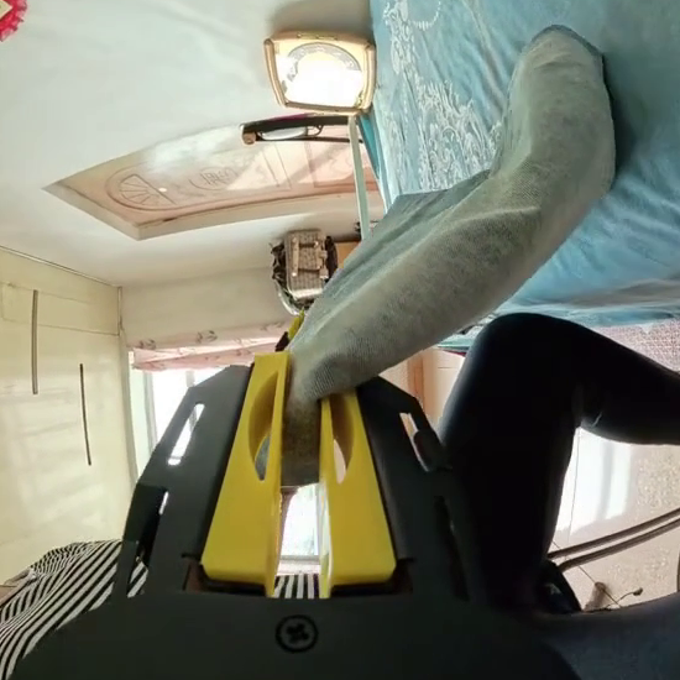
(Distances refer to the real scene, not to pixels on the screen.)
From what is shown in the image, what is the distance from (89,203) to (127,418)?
262.7 cm

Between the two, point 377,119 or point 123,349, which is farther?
point 123,349

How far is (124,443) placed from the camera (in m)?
3.466

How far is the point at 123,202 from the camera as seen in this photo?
2.037m

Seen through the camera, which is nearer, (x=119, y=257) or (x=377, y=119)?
(x=377, y=119)

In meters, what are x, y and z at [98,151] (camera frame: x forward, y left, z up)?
(1.330, 1.174, 0.981)

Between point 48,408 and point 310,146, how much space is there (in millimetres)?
3067

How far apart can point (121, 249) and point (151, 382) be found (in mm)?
1826

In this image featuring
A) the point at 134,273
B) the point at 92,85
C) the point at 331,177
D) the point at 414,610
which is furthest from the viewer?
the point at 134,273

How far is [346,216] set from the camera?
2586 mm

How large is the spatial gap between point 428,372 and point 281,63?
9.191ft

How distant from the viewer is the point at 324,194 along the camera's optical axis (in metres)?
2.449

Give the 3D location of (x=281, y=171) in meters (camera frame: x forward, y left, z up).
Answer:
(2.052, 0.351, 1.078)

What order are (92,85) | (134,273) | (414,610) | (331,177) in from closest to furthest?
(414,610)
(92,85)
(331,177)
(134,273)

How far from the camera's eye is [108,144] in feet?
4.270

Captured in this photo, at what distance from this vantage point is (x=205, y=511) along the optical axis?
0.063 metres

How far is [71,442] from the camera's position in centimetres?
261.6

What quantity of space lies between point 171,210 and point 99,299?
5.559 feet

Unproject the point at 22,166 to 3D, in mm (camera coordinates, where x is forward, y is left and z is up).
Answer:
(1195, 1610, 963)

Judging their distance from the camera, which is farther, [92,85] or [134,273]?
[134,273]

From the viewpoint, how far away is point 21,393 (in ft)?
6.891

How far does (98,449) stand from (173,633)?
159.61 inches

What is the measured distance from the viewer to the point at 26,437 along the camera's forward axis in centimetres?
208.1
